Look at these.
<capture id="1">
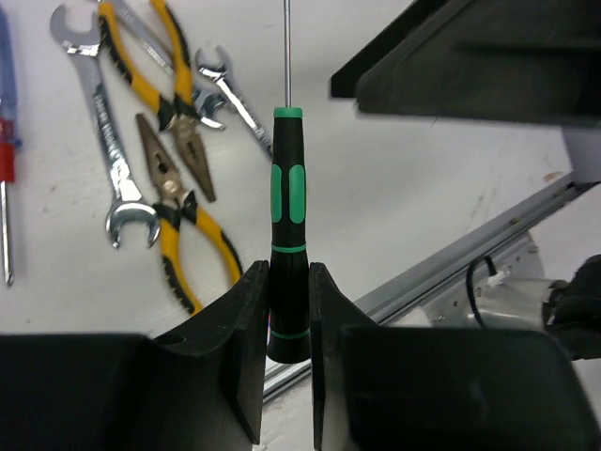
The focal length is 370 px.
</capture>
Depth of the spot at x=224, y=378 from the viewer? Approximately 2.3 inches
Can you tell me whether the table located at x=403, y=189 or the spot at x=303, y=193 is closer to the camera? The spot at x=303, y=193
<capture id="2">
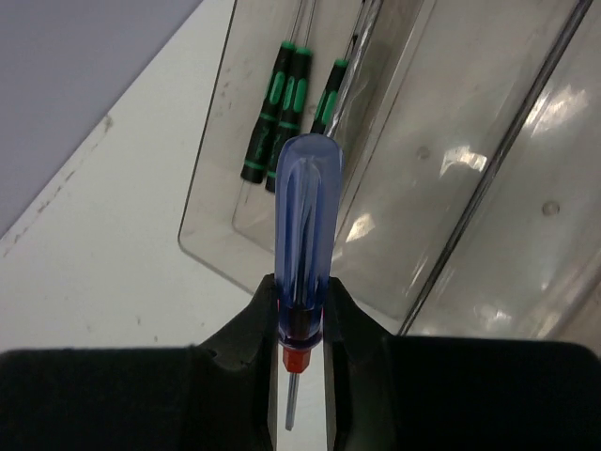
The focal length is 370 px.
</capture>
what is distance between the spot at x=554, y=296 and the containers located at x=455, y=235 Approximately 2.6 inches
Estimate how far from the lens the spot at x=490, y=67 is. Approximately 8.2 inches
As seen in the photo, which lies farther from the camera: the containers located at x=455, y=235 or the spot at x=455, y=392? The containers located at x=455, y=235
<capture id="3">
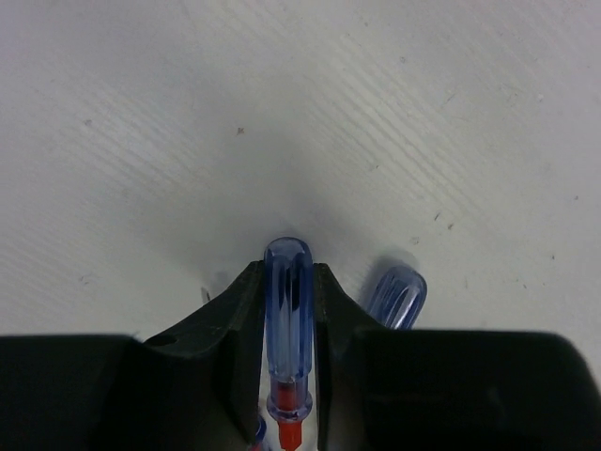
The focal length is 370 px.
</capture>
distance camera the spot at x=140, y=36 Approximately 4.9 inches
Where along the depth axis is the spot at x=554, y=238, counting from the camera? Approximately 6.3 inches
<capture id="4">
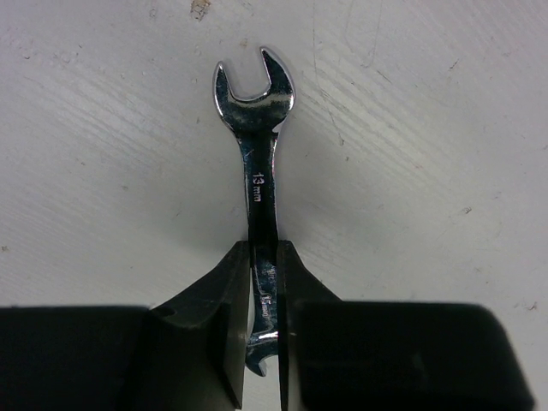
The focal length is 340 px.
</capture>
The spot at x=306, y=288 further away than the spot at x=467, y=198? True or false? False
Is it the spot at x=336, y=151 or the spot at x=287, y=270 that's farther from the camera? The spot at x=336, y=151
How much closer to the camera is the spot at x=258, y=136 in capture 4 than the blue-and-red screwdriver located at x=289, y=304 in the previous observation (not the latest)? 0.9 inches
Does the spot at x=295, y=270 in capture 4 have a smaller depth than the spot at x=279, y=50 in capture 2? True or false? True
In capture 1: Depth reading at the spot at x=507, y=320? Approximately 15.3 inches
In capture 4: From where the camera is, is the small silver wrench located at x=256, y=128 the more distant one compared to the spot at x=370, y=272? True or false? False
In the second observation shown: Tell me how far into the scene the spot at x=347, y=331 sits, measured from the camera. Approximately 3.5 inches
